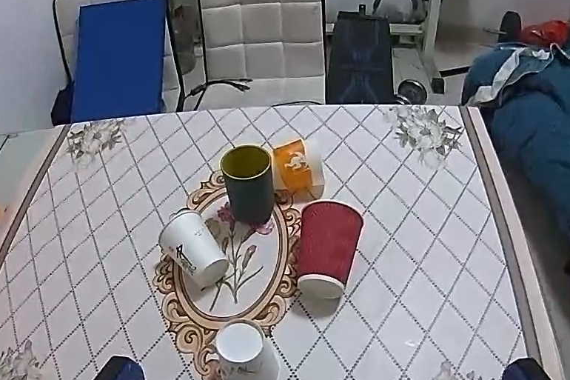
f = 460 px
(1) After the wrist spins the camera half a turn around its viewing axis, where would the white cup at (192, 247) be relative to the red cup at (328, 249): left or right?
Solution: right
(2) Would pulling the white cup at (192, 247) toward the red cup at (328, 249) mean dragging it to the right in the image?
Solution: yes
